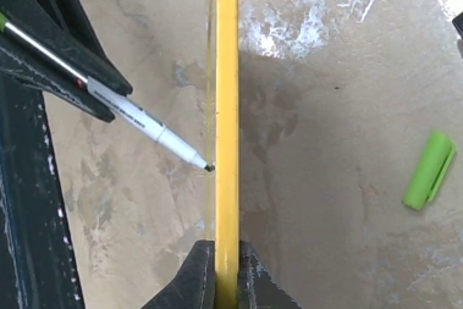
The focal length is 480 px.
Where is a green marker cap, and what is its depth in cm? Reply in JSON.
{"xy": [440, 150], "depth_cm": 24.9}
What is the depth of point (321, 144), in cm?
29.1
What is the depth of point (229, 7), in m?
0.120
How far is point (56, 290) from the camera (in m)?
0.388
